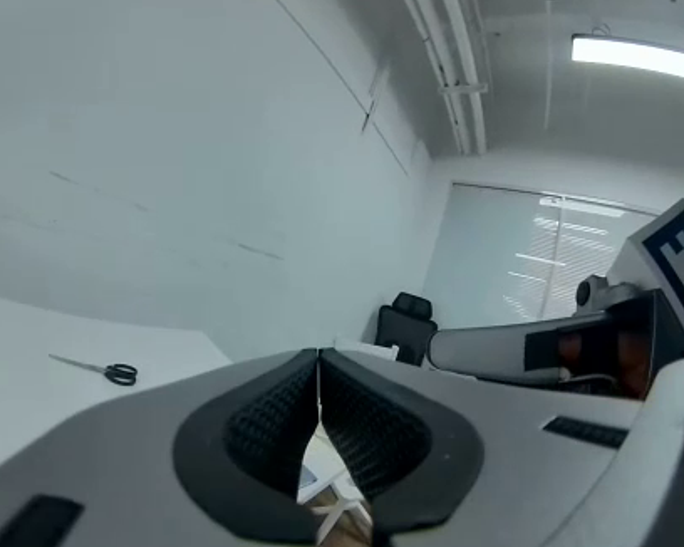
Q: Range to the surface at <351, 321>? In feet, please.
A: Roughly 6.4 feet from the viewpoint.
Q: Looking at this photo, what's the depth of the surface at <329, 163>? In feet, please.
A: Maybe 4.3 feet.
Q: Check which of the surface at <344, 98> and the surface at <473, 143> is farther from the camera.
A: The surface at <473, 143> is more distant.
